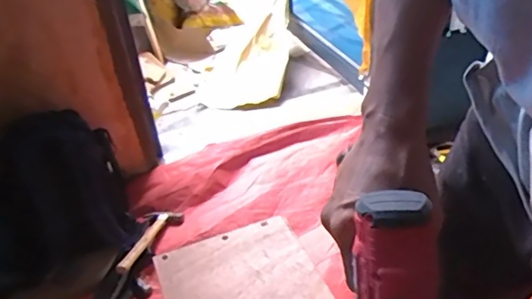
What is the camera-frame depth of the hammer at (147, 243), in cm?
159.9
